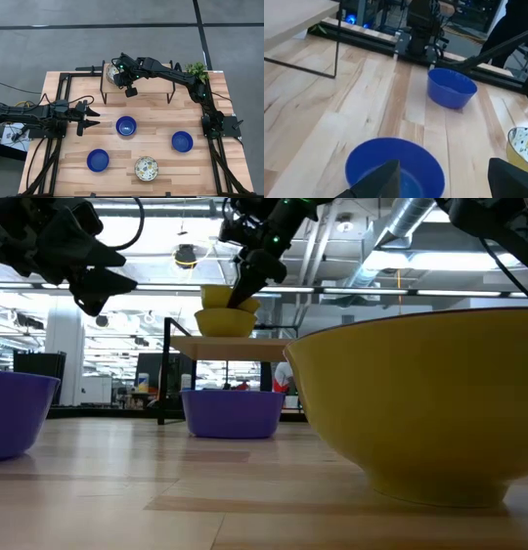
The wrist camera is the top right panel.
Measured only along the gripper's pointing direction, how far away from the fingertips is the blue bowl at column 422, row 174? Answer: 197 mm
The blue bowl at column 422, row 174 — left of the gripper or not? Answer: Yes
